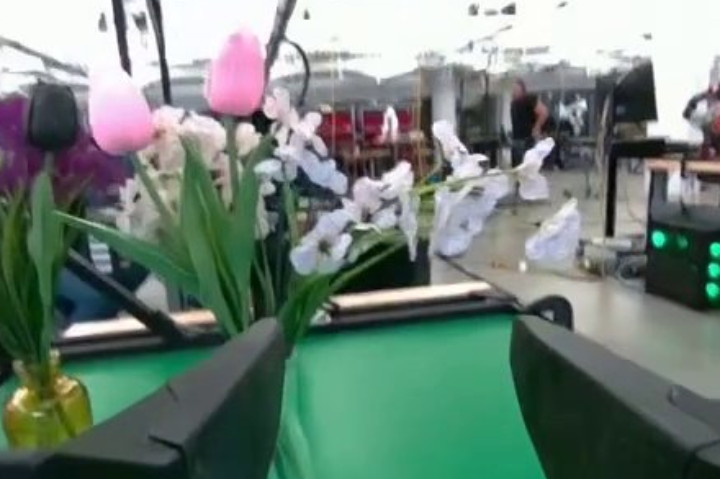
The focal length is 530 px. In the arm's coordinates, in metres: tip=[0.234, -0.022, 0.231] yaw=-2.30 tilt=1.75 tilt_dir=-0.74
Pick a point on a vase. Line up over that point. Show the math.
Vase: at (49, 402)
Where the gripper would land: below the picture
Error right in the picture ≈ -0.258 m
Error up in the picture ≈ 0.301 m
Picture right, in the arm's axes = (cos(yaw), sin(yaw)) = (cos(-2.30), sin(-2.30)) = (-0.666, -0.746)
Picture up, in the arm's axes = (-sin(yaw), cos(yaw)) = (0.746, -0.666)
Move = error right × picture right + error up × picture up = -0.258 × (-0.666, -0.746) + 0.301 × (0.746, -0.666) = (0.396, -0.008) m
Target = tip + move = (0.234, -0.022) + (0.396, -0.008) = (0.630, -0.030) m
Length of the move = √(0.396² + (-0.008)²) = 0.396 m
Lined up already (within 0.02 m)? 0.396 ≥ 0.02, so no
